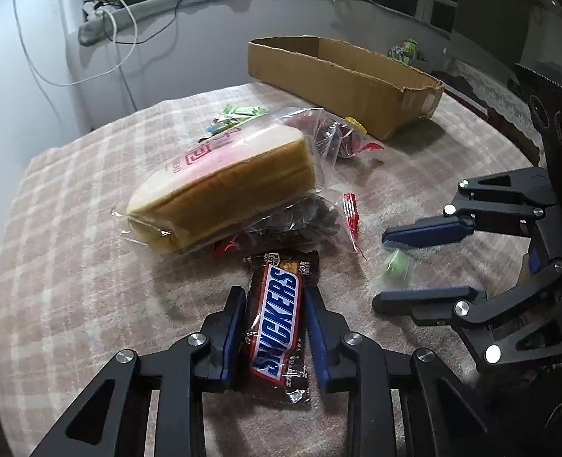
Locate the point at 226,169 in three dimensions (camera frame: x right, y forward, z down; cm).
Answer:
(-2.4, 10.2, -2.6)

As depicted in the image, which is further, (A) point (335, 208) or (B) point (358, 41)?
(B) point (358, 41)

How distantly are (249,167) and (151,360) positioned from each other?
8.7 cm

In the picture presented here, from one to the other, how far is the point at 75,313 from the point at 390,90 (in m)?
0.30

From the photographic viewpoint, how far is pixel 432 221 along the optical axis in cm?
12.5

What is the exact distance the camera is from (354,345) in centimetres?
7.3

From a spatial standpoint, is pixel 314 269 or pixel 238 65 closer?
pixel 314 269

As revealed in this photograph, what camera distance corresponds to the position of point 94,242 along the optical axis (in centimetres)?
13.7

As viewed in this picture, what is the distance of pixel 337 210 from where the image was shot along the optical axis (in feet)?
0.45

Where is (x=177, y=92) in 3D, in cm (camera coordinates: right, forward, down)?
(-29.8, 57.9, -39.7)

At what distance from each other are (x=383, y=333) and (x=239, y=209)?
3.83 inches

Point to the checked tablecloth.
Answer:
(63, 245)

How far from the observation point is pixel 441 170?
0.668 ft

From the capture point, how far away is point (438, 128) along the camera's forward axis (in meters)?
0.27

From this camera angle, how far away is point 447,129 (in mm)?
274

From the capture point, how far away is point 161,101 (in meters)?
0.57

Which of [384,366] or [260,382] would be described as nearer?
[384,366]

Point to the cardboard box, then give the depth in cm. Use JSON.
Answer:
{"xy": [343, 79], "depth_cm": 20.6}

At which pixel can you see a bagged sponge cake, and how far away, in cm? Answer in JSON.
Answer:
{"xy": [224, 182], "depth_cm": 10.3}

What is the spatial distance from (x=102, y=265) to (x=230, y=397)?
114 mm
